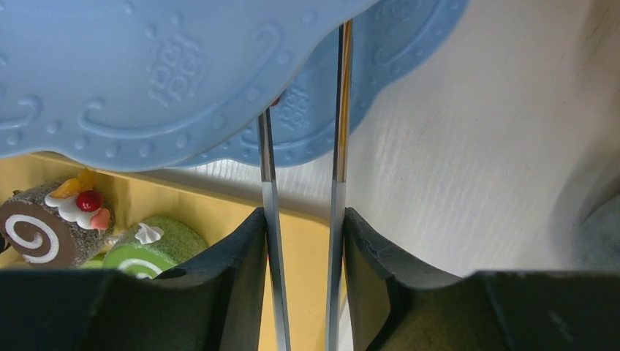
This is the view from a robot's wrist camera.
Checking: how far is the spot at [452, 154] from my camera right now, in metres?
0.191 metres
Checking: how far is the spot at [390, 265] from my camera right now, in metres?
0.079 metres
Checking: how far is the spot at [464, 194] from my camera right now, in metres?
0.199 metres
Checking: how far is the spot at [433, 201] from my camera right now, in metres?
0.202 metres
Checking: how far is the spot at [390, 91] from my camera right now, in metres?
0.181 metres
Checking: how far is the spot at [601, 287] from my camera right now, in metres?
0.033 metres
